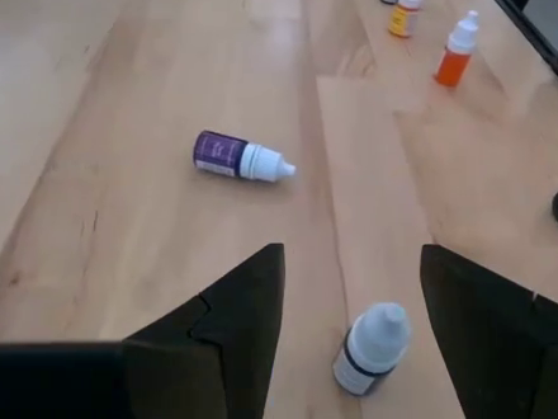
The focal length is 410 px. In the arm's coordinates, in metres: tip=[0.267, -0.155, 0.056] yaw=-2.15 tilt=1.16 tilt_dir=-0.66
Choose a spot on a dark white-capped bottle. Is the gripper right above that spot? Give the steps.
Dark white-capped bottle: pixel (372, 345)
Spot straight below the gripper: (314, 369)
Offset right in the picture: about 0.012 m
Offset up in the picture: about -0.006 m (measured in the arm's xy plane; from this camera angle, the point appears above the landing spot)
Picture right, in the arm's axes = (cos(yaw), sin(yaw)) = (cos(-2.15), sin(-2.15)) = (-0.547, -0.837)
Picture up, in the arm's axes = (-sin(yaw), cos(yaw)) = (0.837, -0.547)
Move = offset right * picture right + offset up * picture up = 0.012 * (-0.547, -0.837) + (-0.006) * (0.837, -0.547) = (-0.012, -0.007) m
Target = tip + move = (0.267, -0.155) + (-0.012, -0.007) = (0.255, -0.162) m
Distance to move = sqrt((-0.012)^2 + (-0.007)^2) = 0.014 m
Lined up (within 0.02 m)? 0.014 < 0.02, so yes
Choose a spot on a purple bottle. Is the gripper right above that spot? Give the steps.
Purple bottle: pixel (241, 159)
Spot straight below the gripper: (314, 369)
Offset right in the picture: about -0.041 m
Offset up in the picture: about 0.092 m
Picture right, in the arm's axes = (cos(yaw), sin(yaw)) = (cos(-2.15), sin(-2.15)) = (-0.547, -0.837)
Picture up, in the arm's axes = (-sin(yaw), cos(yaw)) = (0.837, -0.547)
Move = offset right * picture right + offset up * picture up = -0.041 * (-0.547, -0.837) + 0.092 * (0.837, -0.547) = (0.099, -0.016) m
Target = tip + move = (0.267, -0.155) + (0.099, -0.016) = (0.366, -0.171) m
Distance to move = sqrt(0.099^2 + (-0.016)^2) = 0.100 m
Lined up (within 0.02 m)? 0.100 >= 0.02, so no
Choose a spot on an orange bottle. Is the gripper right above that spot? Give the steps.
Orange bottle: pixel (455, 50)
Spot straight below the gripper: (314, 369)
Offset right in the picture: about 0.088 m
Offset up in the picture: about 0.203 m
Picture right, in the arm's axes = (cos(yaw), sin(yaw)) = (cos(-2.15), sin(-2.15)) = (-0.547, -0.837)
Picture up, in the arm's axes = (-sin(yaw), cos(yaw)) = (0.837, -0.547)
Move = offset right * picture right + offset up * picture up = 0.088 * (-0.547, -0.837) + 0.203 * (0.837, -0.547) = (0.122, -0.185) m
Target = tip + move = (0.267, -0.155) + (0.122, -0.185) = (0.389, -0.340) m
Distance to move = sqrt(0.122^2 + (-0.185)^2) = 0.222 m
Lined up (within 0.02 m)? 0.222 >= 0.02, so no
